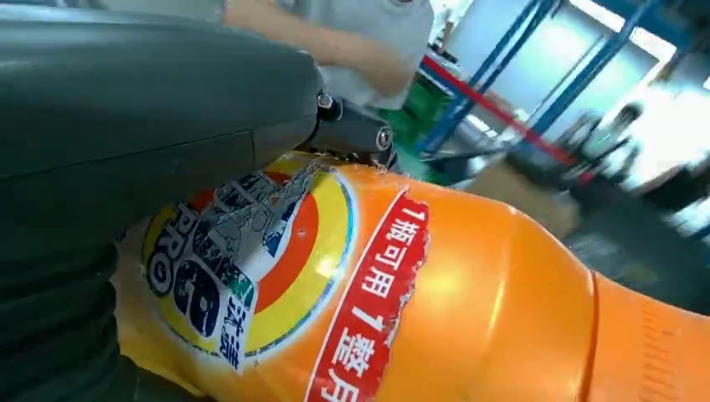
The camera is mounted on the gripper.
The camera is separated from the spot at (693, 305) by 73.6 centimetres.
